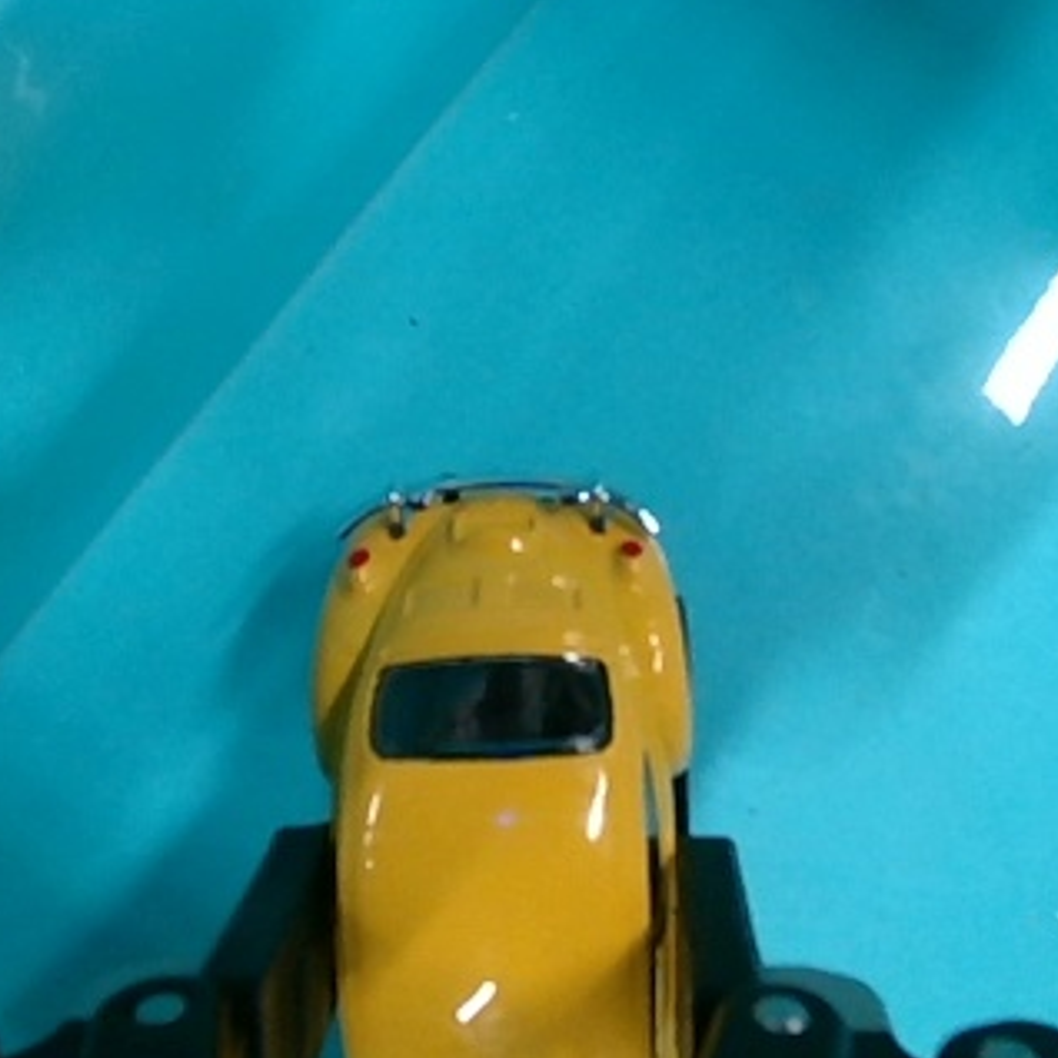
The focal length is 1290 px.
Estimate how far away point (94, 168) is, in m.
0.118
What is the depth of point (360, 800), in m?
0.136
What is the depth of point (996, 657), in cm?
19.2
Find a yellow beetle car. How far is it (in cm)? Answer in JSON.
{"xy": [504, 667], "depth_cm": 14.0}
